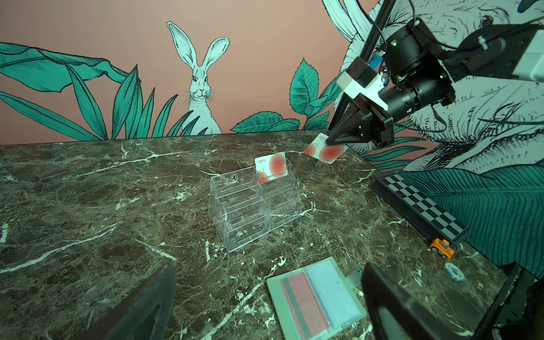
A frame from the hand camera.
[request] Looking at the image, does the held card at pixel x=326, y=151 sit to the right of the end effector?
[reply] yes
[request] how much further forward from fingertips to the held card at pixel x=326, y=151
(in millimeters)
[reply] 304 millimetres
